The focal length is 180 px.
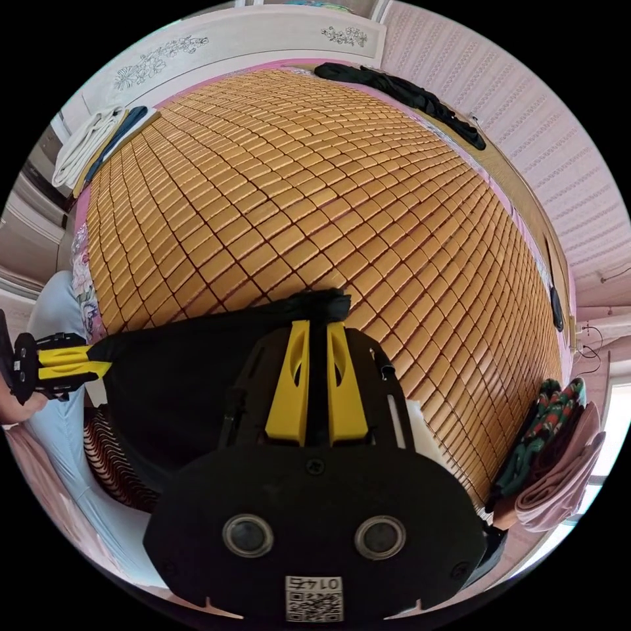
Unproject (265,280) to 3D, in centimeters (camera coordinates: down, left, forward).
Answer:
(-3.9, 4.8, 16.8)

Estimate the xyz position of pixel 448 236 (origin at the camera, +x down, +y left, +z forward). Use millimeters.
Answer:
(-127, -194, 213)

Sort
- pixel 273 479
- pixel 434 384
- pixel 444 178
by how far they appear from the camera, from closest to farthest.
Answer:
pixel 273 479, pixel 434 384, pixel 444 178

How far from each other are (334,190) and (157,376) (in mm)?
288

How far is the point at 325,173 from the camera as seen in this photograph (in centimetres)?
19.8

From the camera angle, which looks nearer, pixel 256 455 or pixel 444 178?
pixel 256 455

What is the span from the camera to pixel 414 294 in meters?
0.192

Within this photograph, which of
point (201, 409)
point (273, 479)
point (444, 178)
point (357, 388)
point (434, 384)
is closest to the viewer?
point (273, 479)

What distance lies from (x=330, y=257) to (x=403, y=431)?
165 mm

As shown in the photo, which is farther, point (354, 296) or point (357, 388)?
point (354, 296)

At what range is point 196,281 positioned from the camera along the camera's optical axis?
6.18 inches

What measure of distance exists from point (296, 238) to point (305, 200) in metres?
0.055

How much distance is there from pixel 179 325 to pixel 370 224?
0.231 meters

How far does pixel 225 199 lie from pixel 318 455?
0.806 feet

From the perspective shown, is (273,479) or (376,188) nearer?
(273,479)

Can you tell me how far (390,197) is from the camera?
207mm

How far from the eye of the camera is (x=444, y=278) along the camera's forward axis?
0.202 m

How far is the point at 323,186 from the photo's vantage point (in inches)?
7.62

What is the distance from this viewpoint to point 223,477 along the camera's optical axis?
38 millimetres

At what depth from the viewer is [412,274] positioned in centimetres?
19.5

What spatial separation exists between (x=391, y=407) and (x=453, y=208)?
34.2 cm

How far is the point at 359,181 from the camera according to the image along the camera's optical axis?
20.3cm

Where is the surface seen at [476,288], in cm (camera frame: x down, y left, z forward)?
(-5.0, -23.7, 20.9)
